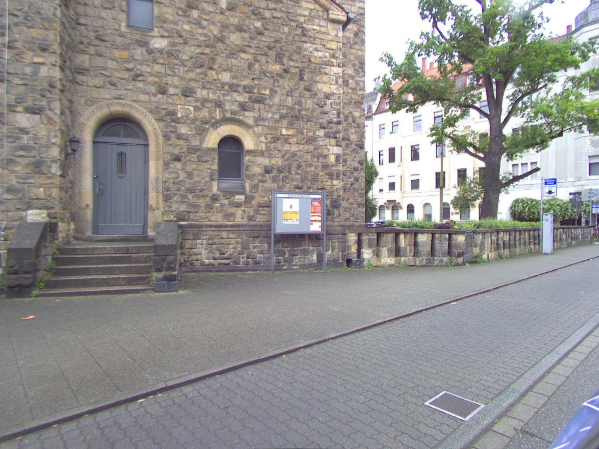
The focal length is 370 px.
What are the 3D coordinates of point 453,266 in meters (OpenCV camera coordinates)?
(4.50, 1.19, 10.92)

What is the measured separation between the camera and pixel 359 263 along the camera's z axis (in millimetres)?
10355

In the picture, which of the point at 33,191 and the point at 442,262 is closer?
the point at 33,191

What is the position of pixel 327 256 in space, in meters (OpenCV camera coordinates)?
(0.75, 0.83, 10.07)

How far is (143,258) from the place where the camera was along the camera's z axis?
7454 millimetres

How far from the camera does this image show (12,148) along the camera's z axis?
23.2 feet

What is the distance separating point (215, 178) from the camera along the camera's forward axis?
9250 millimetres

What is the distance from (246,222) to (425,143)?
4148 cm

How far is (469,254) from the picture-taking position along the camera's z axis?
1193 cm

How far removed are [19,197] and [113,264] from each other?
218 cm

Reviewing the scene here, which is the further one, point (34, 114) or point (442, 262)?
point (442, 262)

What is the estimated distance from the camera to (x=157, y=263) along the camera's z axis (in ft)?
21.9

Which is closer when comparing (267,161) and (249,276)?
(249,276)

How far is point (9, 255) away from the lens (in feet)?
19.8

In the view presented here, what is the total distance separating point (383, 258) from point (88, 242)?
7.50m

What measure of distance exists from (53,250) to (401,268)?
27.1 ft

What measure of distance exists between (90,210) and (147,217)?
125cm

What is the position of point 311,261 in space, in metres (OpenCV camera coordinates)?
(0.33, 0.95, 9.92)

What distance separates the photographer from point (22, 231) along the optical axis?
20.8 feet

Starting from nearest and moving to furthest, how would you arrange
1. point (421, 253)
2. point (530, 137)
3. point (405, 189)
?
point (421, 253) < point (530, 137) < point (405, 189)

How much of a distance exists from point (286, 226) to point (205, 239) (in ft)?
6.74

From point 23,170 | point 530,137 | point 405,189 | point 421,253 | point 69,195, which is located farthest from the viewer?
point 405,189

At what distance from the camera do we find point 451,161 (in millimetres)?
43622
